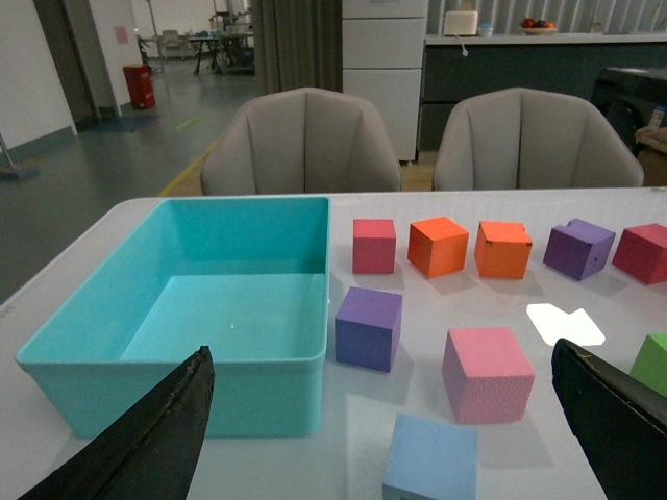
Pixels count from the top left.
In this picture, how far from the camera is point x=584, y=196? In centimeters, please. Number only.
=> 84.6
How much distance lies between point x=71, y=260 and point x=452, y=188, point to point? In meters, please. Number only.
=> 0.795
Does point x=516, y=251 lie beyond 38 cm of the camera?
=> Yes.
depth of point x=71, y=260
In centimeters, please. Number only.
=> 65.7
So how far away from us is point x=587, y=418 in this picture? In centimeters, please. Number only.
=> 8.7
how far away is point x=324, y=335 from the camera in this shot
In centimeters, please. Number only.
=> 32.5
